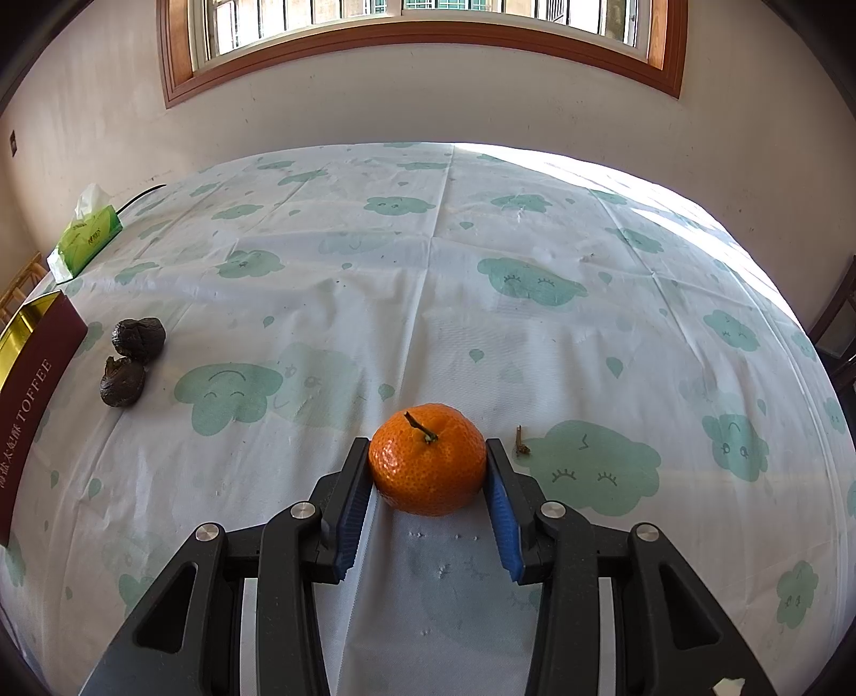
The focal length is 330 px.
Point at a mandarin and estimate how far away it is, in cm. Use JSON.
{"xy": [426, 455], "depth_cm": 9.5}
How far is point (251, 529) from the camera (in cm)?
7.2
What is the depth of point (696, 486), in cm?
10.9
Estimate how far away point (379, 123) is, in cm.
68.0
